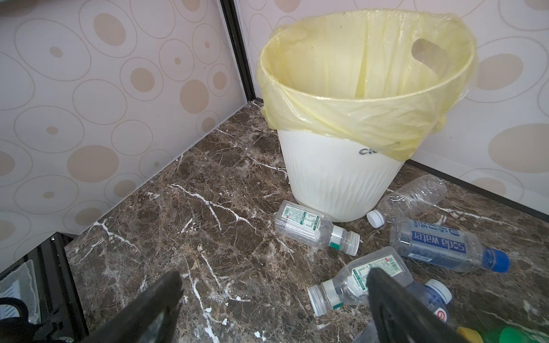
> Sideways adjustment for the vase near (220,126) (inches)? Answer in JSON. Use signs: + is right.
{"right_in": null}
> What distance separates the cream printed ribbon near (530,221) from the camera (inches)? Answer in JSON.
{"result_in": null}
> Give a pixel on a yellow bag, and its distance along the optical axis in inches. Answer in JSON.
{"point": [356, 107], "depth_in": 7.5}
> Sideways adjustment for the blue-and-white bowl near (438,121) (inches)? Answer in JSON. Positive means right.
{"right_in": null}
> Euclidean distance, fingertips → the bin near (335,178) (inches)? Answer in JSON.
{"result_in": 8.9}
